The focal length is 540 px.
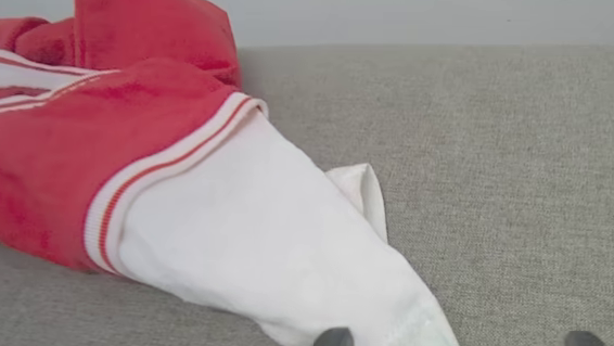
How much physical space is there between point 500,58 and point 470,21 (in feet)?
0.740

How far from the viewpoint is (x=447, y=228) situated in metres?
0.202

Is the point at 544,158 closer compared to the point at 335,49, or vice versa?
the point at 544,158

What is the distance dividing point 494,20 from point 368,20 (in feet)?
0.405

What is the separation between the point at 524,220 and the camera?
19.5 centimetres

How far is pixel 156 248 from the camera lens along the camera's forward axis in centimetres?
18.2

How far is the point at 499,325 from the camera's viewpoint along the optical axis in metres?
0.163

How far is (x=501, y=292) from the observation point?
173mm

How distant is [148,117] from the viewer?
228mm

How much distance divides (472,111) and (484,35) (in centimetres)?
29.6

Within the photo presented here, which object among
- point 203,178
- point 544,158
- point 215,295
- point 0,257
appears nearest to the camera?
point 215,295

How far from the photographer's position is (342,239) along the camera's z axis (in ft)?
0.541

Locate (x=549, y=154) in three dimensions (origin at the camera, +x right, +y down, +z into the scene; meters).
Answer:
(0.104, -0.010, 0.223)

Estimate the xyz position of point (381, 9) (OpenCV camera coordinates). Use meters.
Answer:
(0.073, -0.158, 0.546)

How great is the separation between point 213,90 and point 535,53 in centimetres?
18.9

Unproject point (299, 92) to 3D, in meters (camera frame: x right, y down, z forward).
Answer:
(-0.002, -0.043, 0.313)

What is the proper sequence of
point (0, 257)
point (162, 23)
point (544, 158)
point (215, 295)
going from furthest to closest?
point (162, 23) > point (0, 257) > point (544, 158) > point (215, 295)

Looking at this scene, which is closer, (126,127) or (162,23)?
(126,127)

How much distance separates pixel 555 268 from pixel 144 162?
147 millimetres

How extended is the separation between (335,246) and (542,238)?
8.1 cm

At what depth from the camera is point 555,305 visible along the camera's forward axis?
0.163m

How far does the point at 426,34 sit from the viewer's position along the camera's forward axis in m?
0.543

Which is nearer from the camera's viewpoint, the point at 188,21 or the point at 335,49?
the point at 188,21
